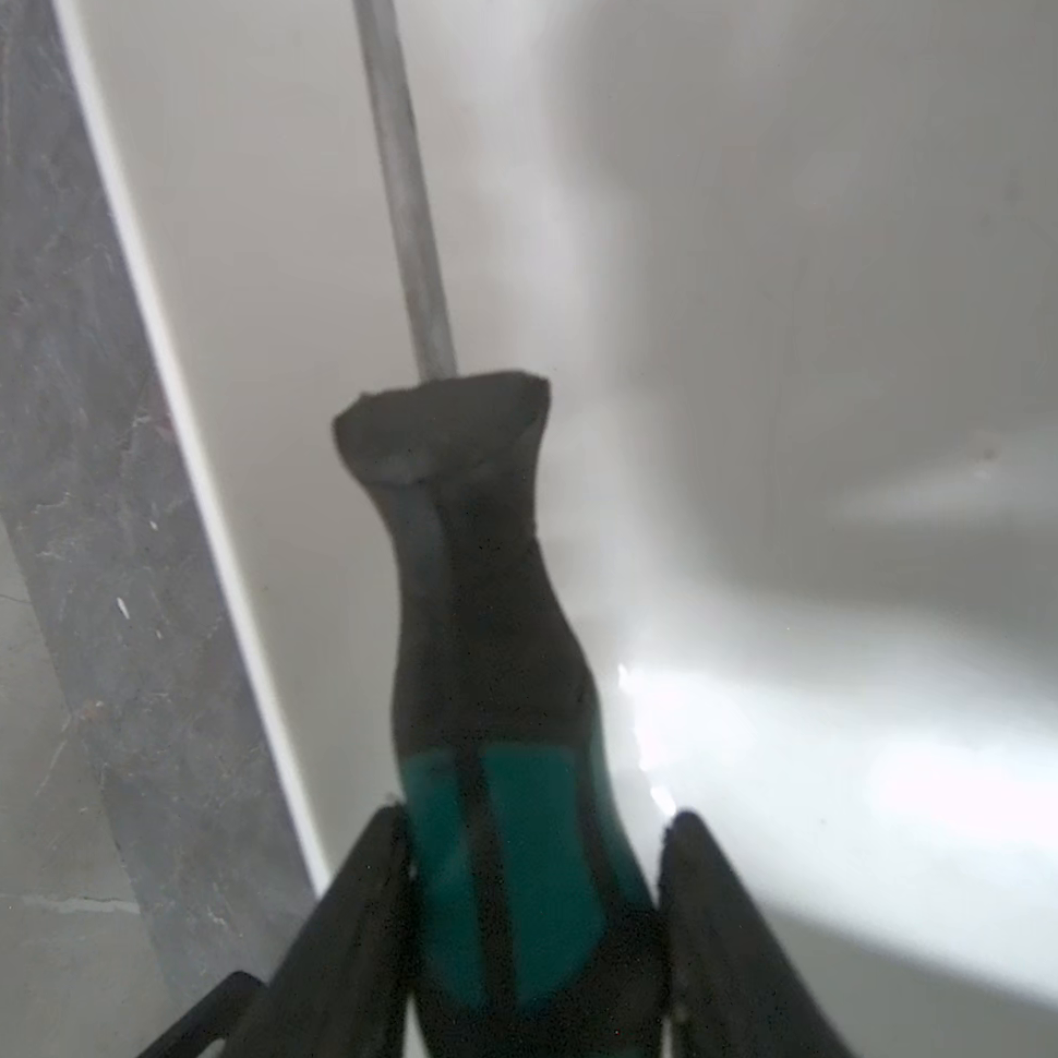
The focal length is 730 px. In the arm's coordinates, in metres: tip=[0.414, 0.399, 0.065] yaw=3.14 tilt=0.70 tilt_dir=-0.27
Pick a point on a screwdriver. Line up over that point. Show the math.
Screwdriver: pixel (542, 974)
Where the gripper would land: (731, 666)
Offset right in the picture: about 0.013 m (measured parallel to the ground, though from here the point appears left of the landing spot)
Offset up in the picture: about 0.007 m (measured parallel to the ground, though from here the point appears below the landing spot)
Picture right, in the arm's axes = (cos(yaw), sin(yaw)) = (cos(3.14), sin(3.14)) = (-1.000, 0.002)
Picture up, in the arm's axes = (-sin(yaw), cos(yaw)) = (-0.002, -1.000)
Move = offset right * picture right + offset up * picture up = 0.013 * (-1.000, 0.002) + 0.007 * (-0.002, -1.000) = (-0.013, -0.007) m
New position = tip + move = (0.414, 0.399) + (-0.013, -0.007) = (0.401, 0.392) m
Distance to move = sqrt((-0.013)^2 + (-0.007)^2) = 0.015 m
Lined up before moving (within 0.02 m)? 0.015 < 0.02, so yes
